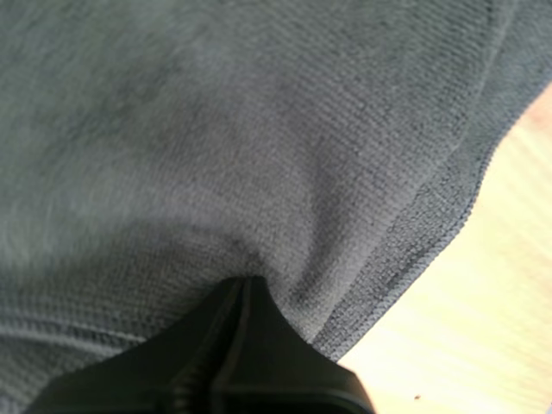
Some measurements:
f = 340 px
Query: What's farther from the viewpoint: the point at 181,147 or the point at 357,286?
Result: point at 357,286
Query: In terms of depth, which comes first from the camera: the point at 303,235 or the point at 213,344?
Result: point at 213,344
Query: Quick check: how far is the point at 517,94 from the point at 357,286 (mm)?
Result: 97
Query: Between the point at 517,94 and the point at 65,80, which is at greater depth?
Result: point at 517,94
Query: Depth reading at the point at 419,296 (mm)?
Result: 144
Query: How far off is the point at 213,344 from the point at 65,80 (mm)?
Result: 72
